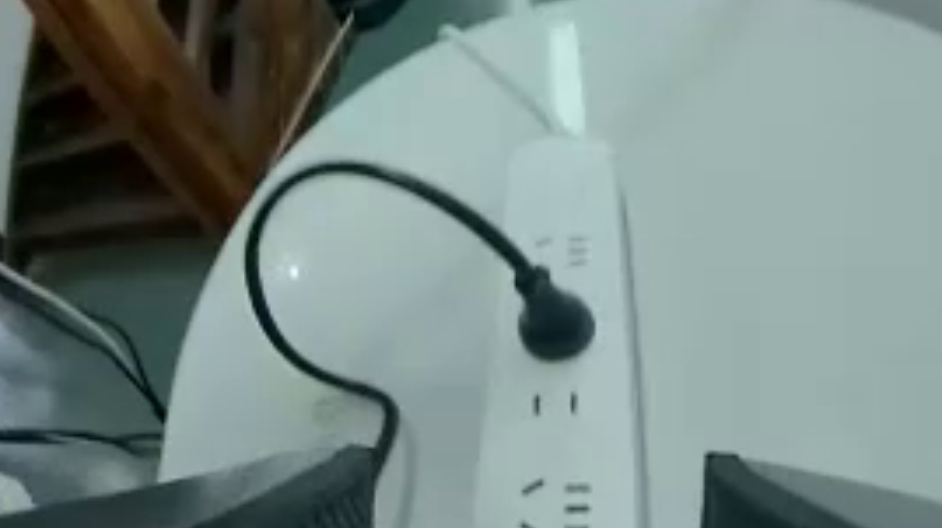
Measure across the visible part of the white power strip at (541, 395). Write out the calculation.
Actual size ≈ 5.2 cm
Endpoints: (488, 395), (635, 395)
Size in the image = 635 - 488 = 147 px
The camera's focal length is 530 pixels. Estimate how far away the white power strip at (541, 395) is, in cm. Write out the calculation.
Depth = focal length × actual size / size in the image = 530 × 5.2 / 147 = 18.7 cm
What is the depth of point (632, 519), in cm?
14.6
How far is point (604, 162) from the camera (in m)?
0.25
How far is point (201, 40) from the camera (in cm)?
126.4
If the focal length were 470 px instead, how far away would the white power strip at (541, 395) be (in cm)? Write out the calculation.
Depth = focal length × actual size / size in the image = 470 × 5.2 / 147 = 16.6 cm
